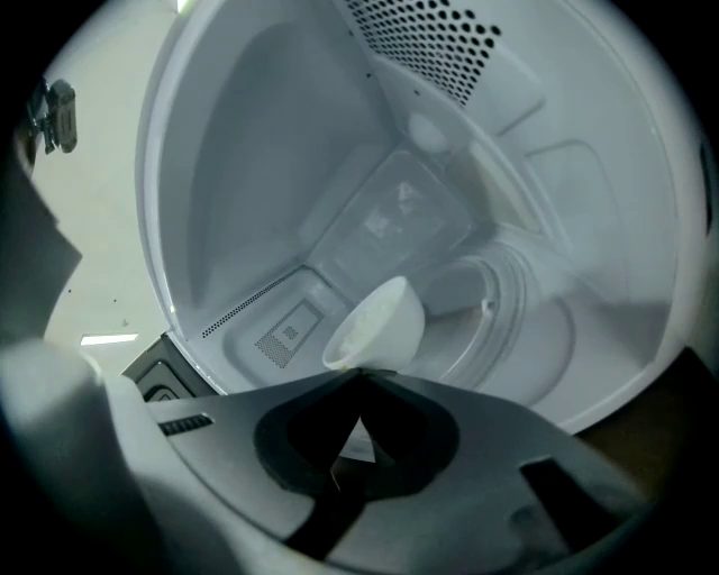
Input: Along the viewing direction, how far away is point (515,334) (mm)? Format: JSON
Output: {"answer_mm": 74}
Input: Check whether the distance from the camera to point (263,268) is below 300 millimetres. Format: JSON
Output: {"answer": true}
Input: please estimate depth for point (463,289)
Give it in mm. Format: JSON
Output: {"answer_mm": 143}
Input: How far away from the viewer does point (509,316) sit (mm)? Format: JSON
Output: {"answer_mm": 84}
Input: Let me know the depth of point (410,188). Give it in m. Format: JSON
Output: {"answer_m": 0.232}
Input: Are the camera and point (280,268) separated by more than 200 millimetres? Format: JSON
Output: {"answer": true}
